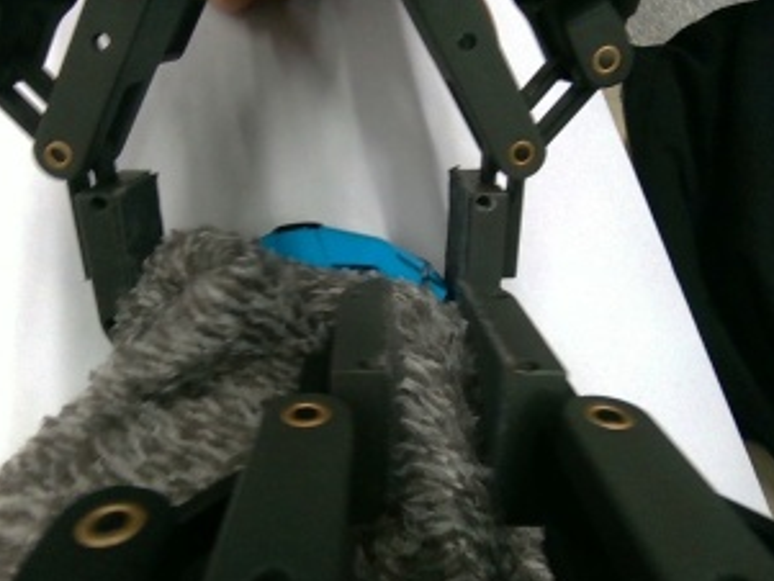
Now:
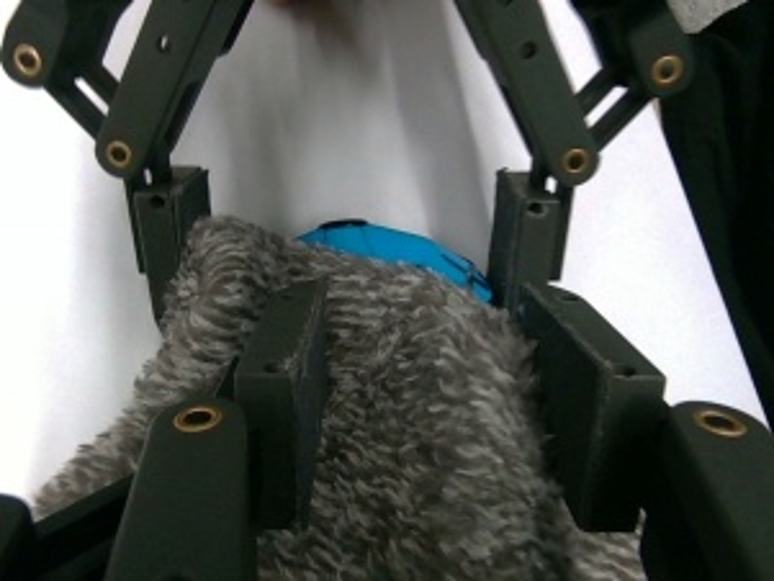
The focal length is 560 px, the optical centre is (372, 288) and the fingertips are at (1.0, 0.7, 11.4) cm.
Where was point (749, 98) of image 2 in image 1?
[709, 106]
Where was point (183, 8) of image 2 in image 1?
[118, 5]
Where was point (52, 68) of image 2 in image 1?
out of view
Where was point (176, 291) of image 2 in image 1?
[135, 299]
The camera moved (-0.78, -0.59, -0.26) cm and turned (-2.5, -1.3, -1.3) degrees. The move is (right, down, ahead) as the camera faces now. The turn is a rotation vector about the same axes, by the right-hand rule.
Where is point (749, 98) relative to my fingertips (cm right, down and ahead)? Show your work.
In image 1: (709, 106)
Lens distortion: small
With the camera's turn undone = (709, 106) rotated by (2.5, 1.3, 1.3) degrees = (736, 84)
Parallax in y = 84 − 98 = -14 px
Pixels from centre = 84 − 288 = -204 px
Depth = (focal length × move down − pixels from centre × move ahead) / parallax = (560 × (-0.59) − (-204) × (-0.26)) / (-14) = (-330.4 − 53.04) / (-14) = -383.44 / (-14) = 27.4 cm
Right of the camera ≈ 18.6 cm
Down from the camera ≈ -9.4 cm
Offset = (right, down, depth) − fingertips = (18.6, -9.4, 27.4) − (1.0, 0.7, 11.4) = (17.6, -10.1, 16.0) cm
Is that point where the fingertips would close? no
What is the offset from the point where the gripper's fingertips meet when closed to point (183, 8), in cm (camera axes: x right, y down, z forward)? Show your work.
In image 1: (118, 5)
Lens distortion: small
With the camera's turn undone = (118, 5) rotated by (2.5, 1.3, 1.3) degrees = (134, -29)
Parallax in x = 134 − 183 = -49 px
Pixels from centre = 134 − 372 = -238 px
Depth = (focal length × move right − pixels from centre × move ahead) / parallax = (560 × (-0.78) − (-238) × (-0.26)) / (-49) = (-436.8 − 61.88) / (-49) = -498.68 / (-49) = 10.2 cm
Right of the camera = (x − centre x) × depth / focal length = (183 − 372) × 10.2 / 560 = -3.4 cm
Down from the camera = (y − centre y) × depth / focal length = (8 − 288) × 10.2 / 560 = -5.1 cm
Offset = (right, down, depth) − fingertips = (-3.4, -5.1, 10.2) − (1.0, 0.7, 11.4) = (-4.4, -5.8, -1.2) cm
Is that point where the fingertips would close? no
